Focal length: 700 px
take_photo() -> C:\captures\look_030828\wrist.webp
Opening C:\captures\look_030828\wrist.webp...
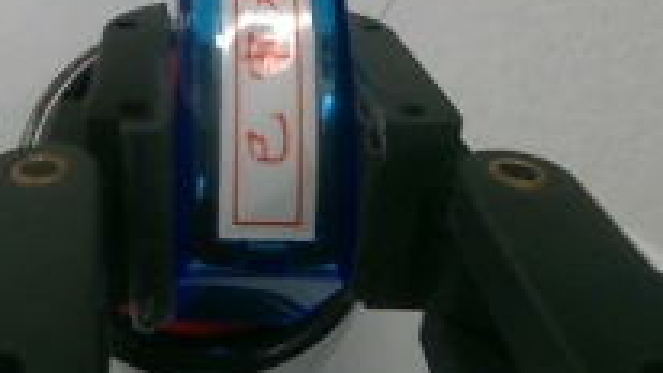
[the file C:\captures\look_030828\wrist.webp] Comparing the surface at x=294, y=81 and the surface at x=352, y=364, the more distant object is the surface at x=352, y=364.
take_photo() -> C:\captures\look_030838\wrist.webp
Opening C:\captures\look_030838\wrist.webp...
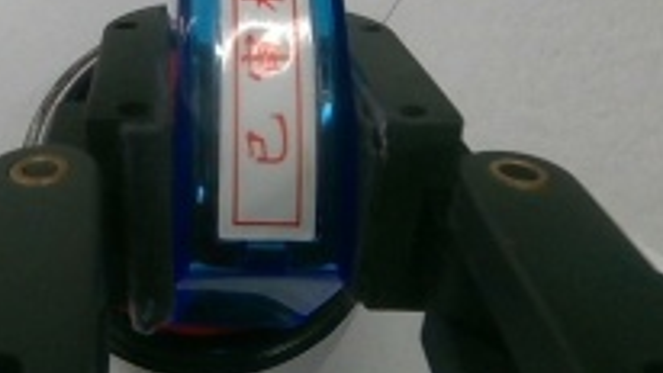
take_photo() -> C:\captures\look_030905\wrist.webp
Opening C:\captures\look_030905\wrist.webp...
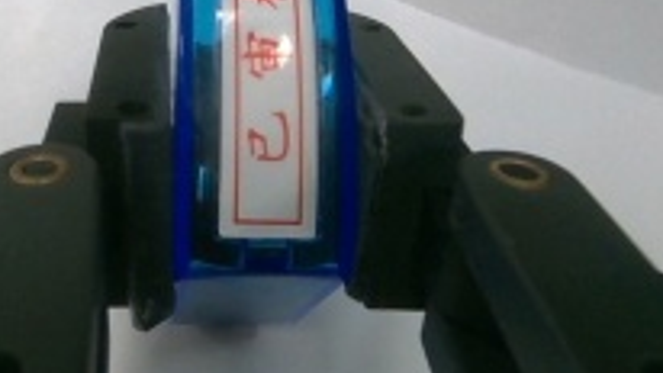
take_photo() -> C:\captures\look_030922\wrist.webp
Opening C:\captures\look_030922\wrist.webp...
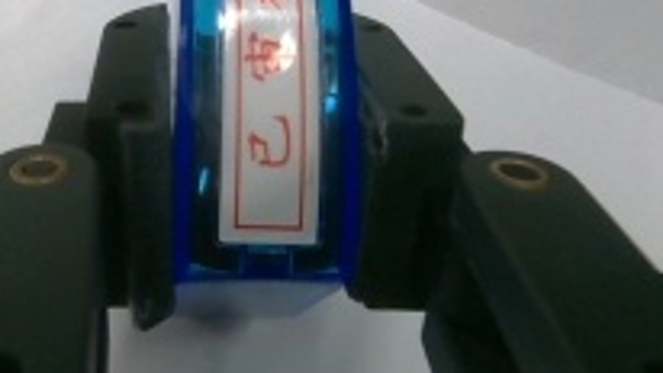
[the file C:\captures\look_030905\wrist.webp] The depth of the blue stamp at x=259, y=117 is 3in.
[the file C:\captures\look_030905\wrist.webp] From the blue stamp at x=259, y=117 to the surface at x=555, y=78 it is 3in.
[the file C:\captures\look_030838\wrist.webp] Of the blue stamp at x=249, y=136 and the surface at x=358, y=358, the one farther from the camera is the surface at x=358, y=358.
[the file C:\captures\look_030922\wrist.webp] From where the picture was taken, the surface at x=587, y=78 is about 6in away.
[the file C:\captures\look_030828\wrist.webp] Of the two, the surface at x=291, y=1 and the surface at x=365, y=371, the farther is the surface at x=365, y=371.
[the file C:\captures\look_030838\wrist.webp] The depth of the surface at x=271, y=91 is 4in.
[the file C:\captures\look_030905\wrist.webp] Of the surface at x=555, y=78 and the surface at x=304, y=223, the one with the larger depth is the surface at x=555, y=78.
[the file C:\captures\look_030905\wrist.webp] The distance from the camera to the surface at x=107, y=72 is 3in.
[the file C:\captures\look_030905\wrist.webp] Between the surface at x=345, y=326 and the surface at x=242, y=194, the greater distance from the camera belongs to the surface at x=345, y=326.
